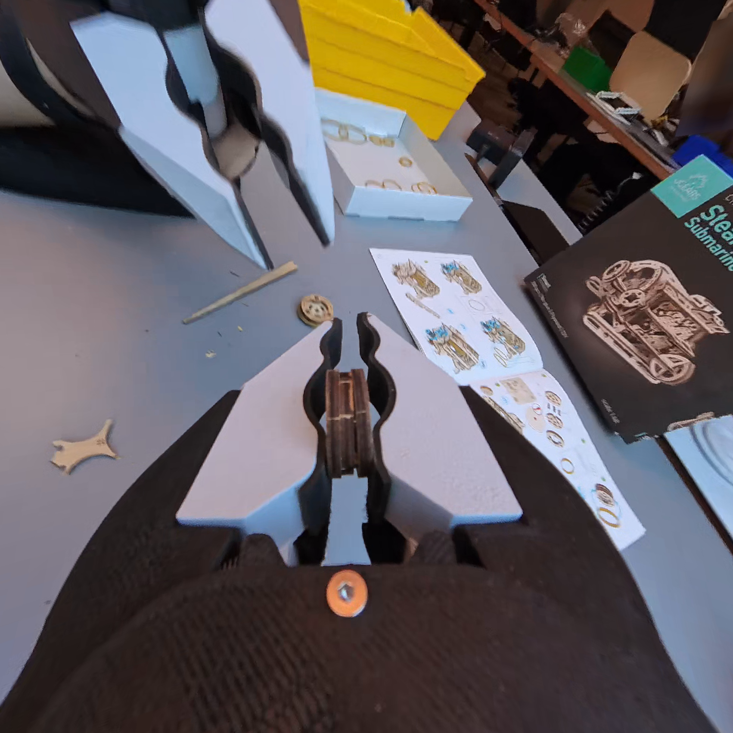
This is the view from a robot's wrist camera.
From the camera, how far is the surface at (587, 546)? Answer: 6.3 centimeters
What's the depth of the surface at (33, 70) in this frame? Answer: 17.7 centimeters
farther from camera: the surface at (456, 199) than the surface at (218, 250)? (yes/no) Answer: yes
